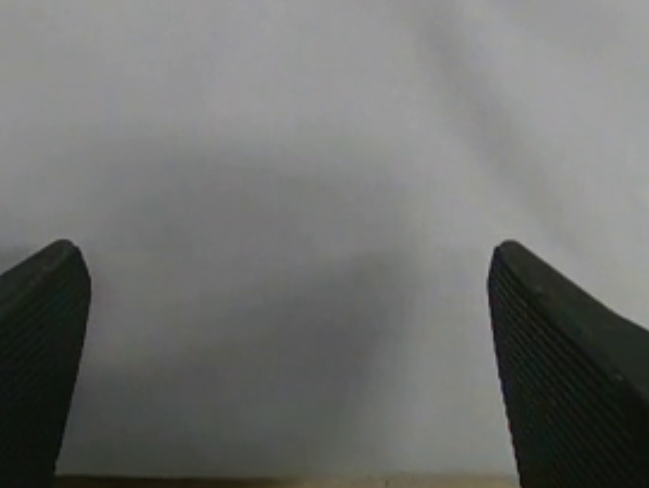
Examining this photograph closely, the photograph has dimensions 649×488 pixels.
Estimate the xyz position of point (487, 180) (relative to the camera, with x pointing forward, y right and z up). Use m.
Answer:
(0.190, 0.033, 0.013)

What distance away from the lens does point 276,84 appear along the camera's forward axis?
17.3 cm

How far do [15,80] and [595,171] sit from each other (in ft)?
0.388

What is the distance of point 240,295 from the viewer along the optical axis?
17.2cm

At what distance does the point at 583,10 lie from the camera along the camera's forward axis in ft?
0.646

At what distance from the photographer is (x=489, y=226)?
0.190 m

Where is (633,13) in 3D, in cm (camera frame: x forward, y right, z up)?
(20.2, 6.8, 5.1)

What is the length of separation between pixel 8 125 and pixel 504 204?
9.7 centimetres

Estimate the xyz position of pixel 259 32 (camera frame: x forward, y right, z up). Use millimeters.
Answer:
(172, -12, 40)

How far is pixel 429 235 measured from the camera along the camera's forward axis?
0.185 m

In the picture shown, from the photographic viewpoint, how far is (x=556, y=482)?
11.2 centimetres

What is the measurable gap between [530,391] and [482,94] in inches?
3.19

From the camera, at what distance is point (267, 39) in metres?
0.172

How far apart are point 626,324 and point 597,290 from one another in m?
0.094

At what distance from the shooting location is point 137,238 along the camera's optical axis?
165mm

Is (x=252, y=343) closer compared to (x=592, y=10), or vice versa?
(x=252, y=343)

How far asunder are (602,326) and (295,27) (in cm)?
9.2

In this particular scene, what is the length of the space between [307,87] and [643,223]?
81 millimetres

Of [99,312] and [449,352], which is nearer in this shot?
[99,312]

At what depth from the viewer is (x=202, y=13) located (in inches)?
6.62

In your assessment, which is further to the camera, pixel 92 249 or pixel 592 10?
pixel 592 10
